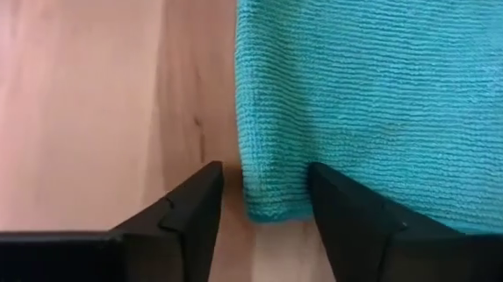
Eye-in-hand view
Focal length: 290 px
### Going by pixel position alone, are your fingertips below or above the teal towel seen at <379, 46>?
In the image, the fingertips are below the teal towel seen at <379, 46>.

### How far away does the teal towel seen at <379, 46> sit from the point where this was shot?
Looks like 4.4in.

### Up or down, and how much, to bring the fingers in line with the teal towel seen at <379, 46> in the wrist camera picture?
A correction of 1.9in up.

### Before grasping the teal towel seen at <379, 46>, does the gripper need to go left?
no

